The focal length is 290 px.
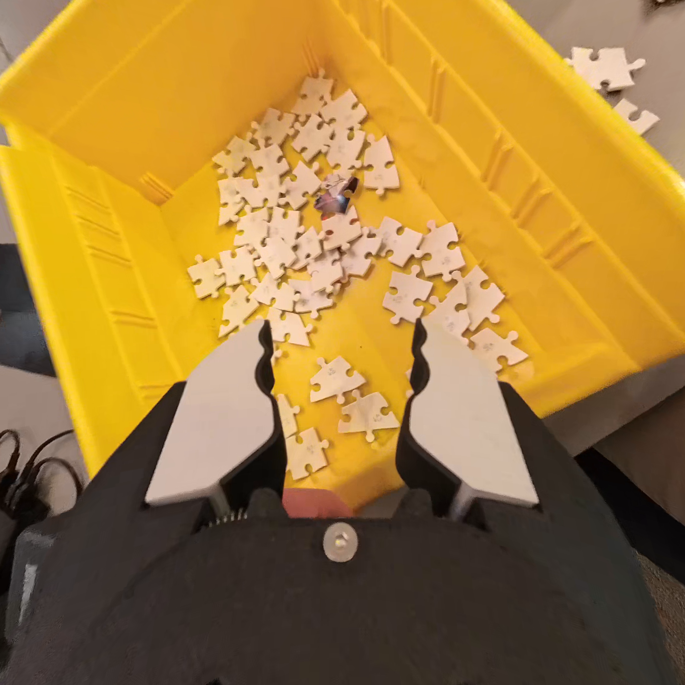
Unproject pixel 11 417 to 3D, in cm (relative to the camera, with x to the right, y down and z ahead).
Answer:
(-33.8, 7.7, 29.4)

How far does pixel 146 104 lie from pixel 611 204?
0.268m

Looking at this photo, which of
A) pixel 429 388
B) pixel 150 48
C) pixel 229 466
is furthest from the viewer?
pixel 150 48

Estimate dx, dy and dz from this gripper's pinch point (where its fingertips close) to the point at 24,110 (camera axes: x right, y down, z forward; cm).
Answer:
(-18.9, -12.7, 2.8)

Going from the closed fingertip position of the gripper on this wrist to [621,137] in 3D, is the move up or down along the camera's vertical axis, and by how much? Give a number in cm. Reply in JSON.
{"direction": "up", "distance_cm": 4.7}

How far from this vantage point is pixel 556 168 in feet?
0.330

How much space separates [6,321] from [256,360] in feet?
1.296

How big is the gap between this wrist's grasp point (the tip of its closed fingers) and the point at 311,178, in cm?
13.5

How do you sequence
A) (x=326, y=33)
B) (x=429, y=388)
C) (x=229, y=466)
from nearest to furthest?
(x=229, y=466), (x=429, y=388), (x=326, y=33)

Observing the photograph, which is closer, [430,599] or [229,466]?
[430,599]

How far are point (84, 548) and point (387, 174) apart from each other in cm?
22.7

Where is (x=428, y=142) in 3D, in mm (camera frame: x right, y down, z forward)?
(48, -111, 160)

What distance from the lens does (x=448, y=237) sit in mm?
184

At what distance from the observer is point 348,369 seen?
0.634 ft

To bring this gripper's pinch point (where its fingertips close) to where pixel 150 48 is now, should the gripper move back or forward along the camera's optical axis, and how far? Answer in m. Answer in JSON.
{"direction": "forward", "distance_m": 0.031}

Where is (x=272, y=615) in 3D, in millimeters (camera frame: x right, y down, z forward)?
(-10, 39, 41)

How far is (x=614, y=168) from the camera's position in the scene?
0.084 meters

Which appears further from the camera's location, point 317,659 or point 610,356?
point 610,356

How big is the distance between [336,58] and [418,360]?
9.40 inches

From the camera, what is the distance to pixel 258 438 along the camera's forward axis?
0.071 meters

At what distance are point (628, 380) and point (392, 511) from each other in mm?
153

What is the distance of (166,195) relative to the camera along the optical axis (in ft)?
0.812

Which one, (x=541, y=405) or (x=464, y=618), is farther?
(x=541, y=405)

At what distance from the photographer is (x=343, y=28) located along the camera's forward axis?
176 millimetres

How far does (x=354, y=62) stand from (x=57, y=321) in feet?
0.748

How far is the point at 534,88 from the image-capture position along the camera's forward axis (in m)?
0.093

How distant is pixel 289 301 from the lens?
0.208 meters
